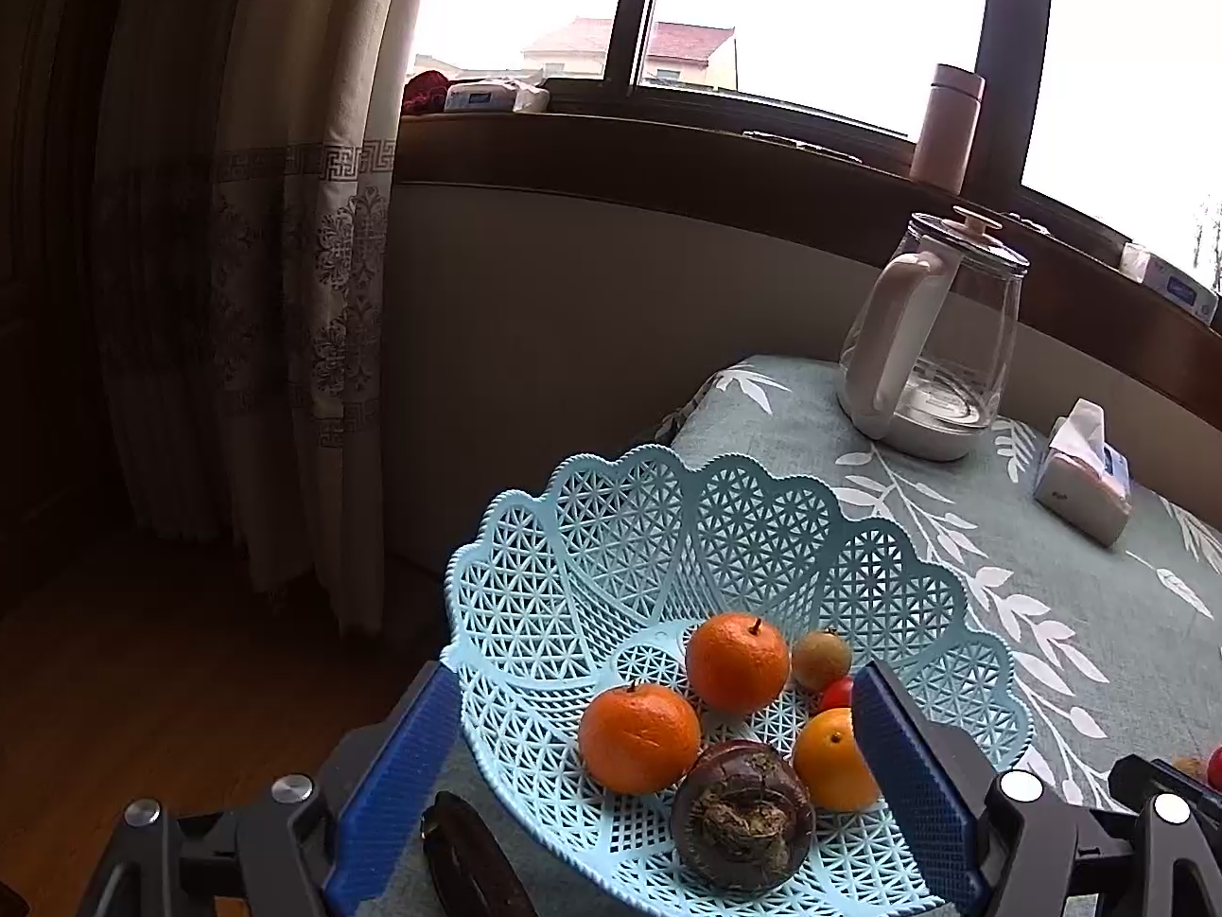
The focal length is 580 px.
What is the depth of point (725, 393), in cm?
46.5
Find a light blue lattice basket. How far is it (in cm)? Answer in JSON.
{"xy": [581, 590], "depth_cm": 24.0}
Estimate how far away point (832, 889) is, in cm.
14.4
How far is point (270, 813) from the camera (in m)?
0.06
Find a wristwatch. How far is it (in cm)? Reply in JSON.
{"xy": [486, 892], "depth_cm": 13.5}
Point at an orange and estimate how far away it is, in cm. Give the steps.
Position in the image: (638, 734)
Edge pixels: (579, 738), (700, 738)
Size in pixels = 700 - 579 = 121 px
True size ≈ 3.8 cm
Depth = focal length · true size / size in pixels = 580 · 3.8 / 121 = 18.2 cm
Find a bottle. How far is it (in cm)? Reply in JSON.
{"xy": [949, 124], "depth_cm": 48.8}
